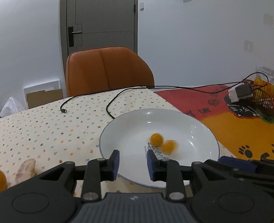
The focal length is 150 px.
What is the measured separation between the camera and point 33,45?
114.8 cm

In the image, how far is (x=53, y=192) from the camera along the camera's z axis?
0.053 metres

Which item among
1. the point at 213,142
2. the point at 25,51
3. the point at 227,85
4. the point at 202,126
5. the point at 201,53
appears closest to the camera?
the point at 213,142

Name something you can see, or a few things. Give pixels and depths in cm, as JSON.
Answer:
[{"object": "white plate", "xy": [116, 132], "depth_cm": 27.2}]

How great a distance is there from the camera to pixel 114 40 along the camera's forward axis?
5.013ft

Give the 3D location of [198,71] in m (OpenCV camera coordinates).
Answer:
(0.429, -0.282, 0.933)

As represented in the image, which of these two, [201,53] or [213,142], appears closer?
[213,142]

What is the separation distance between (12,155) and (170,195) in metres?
0.336

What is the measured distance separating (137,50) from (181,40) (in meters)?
0.802

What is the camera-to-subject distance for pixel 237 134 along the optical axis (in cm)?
31.4

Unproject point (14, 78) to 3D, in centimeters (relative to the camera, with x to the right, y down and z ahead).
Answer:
(-136.4, -39.3, 117.3)

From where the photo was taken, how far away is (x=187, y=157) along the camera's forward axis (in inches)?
9.58

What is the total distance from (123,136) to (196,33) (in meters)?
0.926

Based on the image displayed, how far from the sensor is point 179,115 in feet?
1.037

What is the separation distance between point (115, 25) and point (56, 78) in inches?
35.29

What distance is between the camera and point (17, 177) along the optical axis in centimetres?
16.2

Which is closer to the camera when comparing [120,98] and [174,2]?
[120,98]

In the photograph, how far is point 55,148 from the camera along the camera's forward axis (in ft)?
0.844
